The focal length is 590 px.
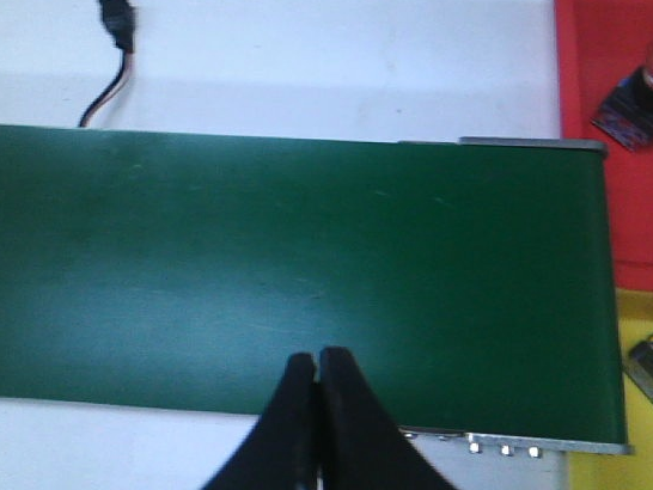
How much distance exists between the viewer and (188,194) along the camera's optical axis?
1.026ft

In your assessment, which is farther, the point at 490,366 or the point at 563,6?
the point at 563,6

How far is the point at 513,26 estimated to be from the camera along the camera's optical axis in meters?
0.416

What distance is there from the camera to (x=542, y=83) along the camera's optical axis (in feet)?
1.327

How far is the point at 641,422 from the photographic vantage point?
0.346 meters

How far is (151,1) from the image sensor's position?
423mm

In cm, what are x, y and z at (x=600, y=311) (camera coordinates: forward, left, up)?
(29.6, -13.6, -3.3)

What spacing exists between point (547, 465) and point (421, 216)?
6.45 inches

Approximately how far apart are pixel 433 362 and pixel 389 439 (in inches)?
8.48

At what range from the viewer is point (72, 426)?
0.351 m

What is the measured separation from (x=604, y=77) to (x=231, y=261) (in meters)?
0.285

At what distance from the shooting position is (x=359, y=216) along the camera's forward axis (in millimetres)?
309

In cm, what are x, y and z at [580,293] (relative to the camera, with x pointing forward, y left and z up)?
(29.8, -12.6, -2.4)

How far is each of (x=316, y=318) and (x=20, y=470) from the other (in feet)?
0.665

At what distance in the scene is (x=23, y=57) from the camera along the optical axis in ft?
1.356

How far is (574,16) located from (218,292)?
0.942 ft

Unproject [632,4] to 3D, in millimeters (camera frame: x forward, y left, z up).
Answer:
(417, -214, 169)

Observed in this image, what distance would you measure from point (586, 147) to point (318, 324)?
0.170 m

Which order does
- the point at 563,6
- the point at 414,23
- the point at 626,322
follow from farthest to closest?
the point at 414,23 → the point at 563,6 → the point at 626,322

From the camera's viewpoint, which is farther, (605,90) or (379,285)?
(605,90)

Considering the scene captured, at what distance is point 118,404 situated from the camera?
28.6cm

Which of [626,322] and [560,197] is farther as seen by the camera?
[626,322]

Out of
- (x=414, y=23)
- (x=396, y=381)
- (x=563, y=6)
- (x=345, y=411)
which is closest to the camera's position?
(x=345, y=411)
